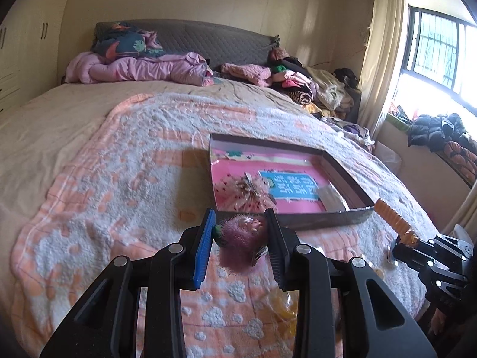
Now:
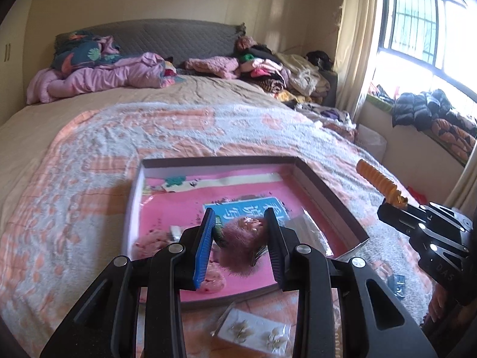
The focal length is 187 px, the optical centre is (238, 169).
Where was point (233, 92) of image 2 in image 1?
[267, 98]
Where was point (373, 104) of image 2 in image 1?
[392, 123]
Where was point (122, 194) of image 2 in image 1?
[193, 155]
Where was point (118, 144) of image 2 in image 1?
[179, 123]
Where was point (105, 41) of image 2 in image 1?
[149, 36]
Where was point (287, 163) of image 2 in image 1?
[317, 155]
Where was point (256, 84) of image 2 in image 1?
[286, 94]
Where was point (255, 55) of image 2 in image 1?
[287, 67]
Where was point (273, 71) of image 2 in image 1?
[303, 84]
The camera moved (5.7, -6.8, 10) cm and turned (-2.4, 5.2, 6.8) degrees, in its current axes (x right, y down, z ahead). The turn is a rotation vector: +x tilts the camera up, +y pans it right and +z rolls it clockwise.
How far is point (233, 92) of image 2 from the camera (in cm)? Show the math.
Same point in image 1: (267, 98)
Lens distortion: small
Without the rotation = (267, 98) rotated by (2.4, -5.2, -6.8) degrees = (241, 88)
Disparity in x = 241 - 233 = 8 px, too small to triangulate
Depth ~ 102.1 cm
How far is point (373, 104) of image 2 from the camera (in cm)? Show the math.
Same point in image 1: (392, 123)
Lens distortion: too large to triangulate
Depth ~ 136.5 cm
